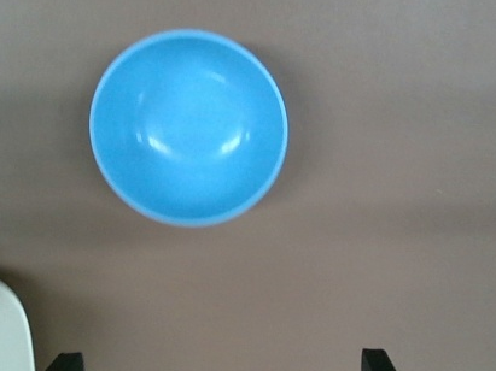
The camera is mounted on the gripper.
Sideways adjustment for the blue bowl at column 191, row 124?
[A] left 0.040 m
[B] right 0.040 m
A

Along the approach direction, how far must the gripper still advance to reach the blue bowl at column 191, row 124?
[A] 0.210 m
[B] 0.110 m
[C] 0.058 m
A

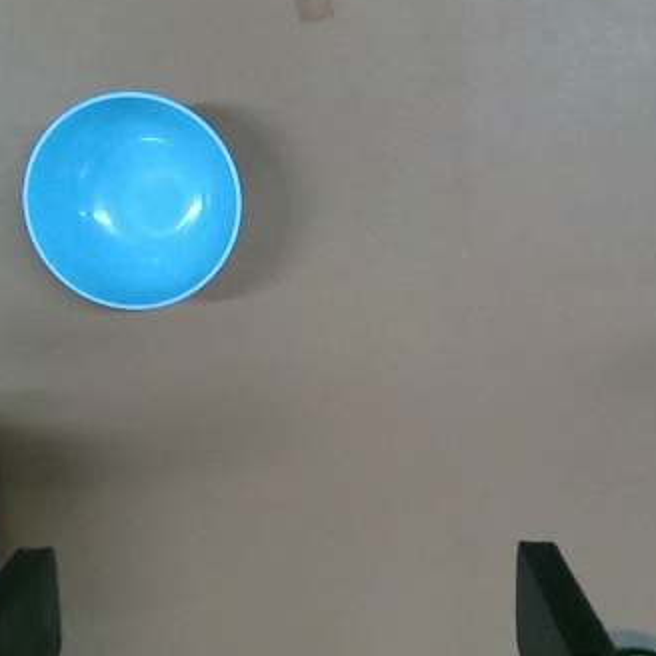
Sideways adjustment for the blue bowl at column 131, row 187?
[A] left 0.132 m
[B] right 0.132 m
A

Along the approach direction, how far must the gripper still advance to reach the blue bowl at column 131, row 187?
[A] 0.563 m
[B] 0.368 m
B

